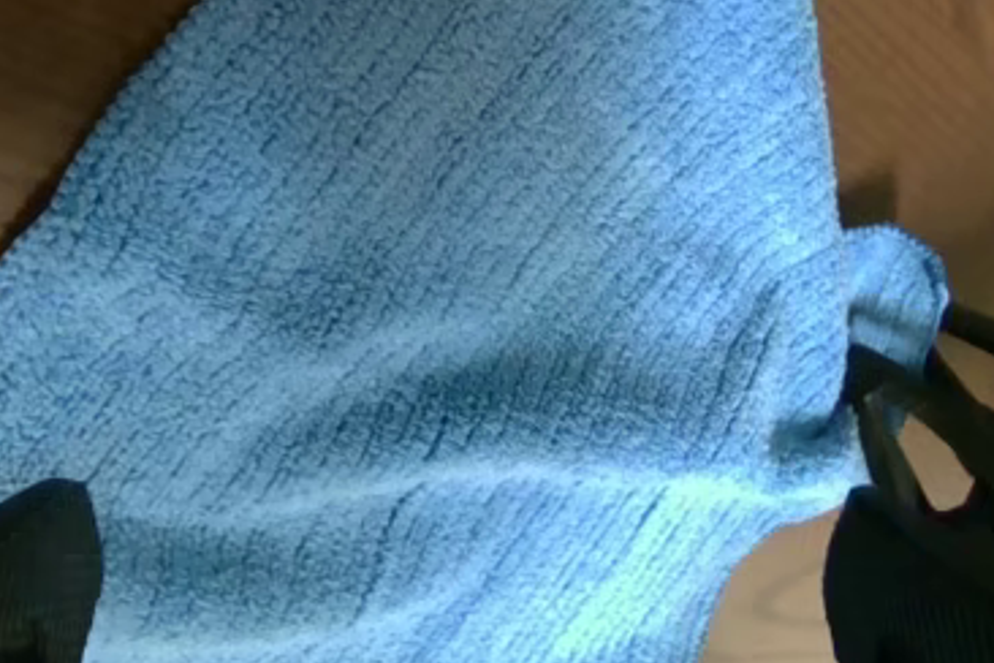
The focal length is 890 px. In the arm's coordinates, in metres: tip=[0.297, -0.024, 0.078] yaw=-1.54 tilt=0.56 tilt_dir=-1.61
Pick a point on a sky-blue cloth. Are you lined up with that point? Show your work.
Sky-blue cloth: pixel (414, 308)
Going straight down, the gripper lands at: (194, 206)
Gap right in the image ≈ 0.044 m
Gap up in the image ≈ -0.035 m
Image right, in the arm's axes = (cos(yaw), sin(yaw)) = (cos(-1.54), sin(-1.54)) = (0.031, -1.000)
Image up, in the arm's axes = (-sin(yaw), cos(yaw)) = (1.000, 0.031)
Move = gap right × image right + gap up × image up = 0.044 × (0.031, -1.000) + (-0.035) × (1.000, 0.031) = (-0.034, -0.045) m
Goal = tip + move = (0.297, -0.024) + (-0.034, -0.045) = (0.263, -0.069) m
Distance to move = √((-0.034)² + (-0.045)²) = 0.056 m
Lined up (within 0.02 m)? 0.056 ≥ 0.02, so no
